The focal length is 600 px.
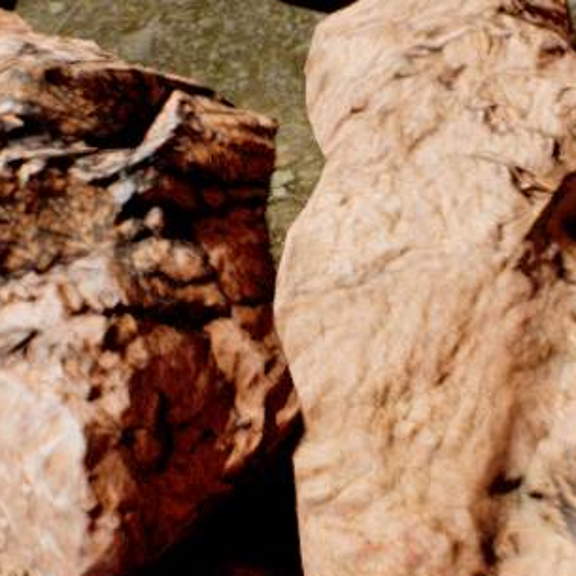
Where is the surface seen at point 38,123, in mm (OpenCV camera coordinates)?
(-6717, -4551, 16392)

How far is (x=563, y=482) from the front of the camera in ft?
45.7

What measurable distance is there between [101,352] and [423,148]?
1028 centimetres

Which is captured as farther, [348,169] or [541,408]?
[348,169]

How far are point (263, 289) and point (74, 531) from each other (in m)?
7.03

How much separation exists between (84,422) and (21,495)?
2.78 m

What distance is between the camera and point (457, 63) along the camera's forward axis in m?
17.7

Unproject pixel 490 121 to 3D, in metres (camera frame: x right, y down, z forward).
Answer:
(5.77, -4.77, 16.37)

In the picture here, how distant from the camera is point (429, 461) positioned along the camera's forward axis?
47.1 feet

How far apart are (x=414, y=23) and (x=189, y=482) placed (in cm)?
1535

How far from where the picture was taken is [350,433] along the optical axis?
15.1 m

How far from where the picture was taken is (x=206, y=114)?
1927 cm

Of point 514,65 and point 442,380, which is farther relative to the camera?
point 514,65

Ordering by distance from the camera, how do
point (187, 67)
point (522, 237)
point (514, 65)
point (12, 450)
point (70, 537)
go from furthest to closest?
point (187, 67) → point (514, 65) → point (522, 237) → point (12, 450) → point (70, 537)

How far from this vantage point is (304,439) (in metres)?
15.8

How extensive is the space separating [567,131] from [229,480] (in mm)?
12458

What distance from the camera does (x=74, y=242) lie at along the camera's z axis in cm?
1545

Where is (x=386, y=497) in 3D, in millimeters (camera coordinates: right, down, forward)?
(2295, 4657, 14396)

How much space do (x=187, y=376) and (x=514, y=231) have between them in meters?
9.04

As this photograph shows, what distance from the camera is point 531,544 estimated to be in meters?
13.8

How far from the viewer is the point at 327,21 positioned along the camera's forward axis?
74.8ft

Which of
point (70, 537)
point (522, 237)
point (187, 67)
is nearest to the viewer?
point (70, 537)

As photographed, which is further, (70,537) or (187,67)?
(187,67)
